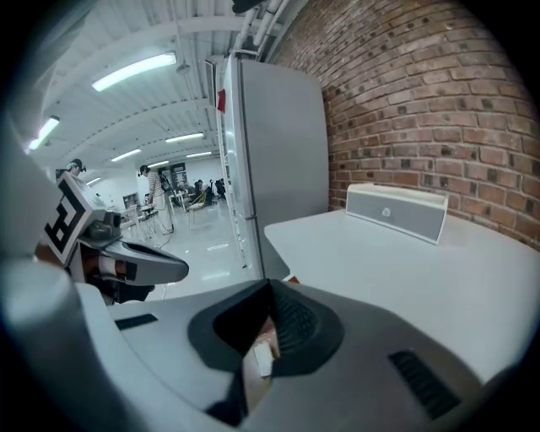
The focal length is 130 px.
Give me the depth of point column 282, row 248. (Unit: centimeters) 22.2 cm
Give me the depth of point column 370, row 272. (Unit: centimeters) 13.7 cm
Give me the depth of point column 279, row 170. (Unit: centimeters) 60.5 cm
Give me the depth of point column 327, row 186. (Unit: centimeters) 75.7 cm
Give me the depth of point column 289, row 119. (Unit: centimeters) 55.0 cm
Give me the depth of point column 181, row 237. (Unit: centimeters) 218.5 cm
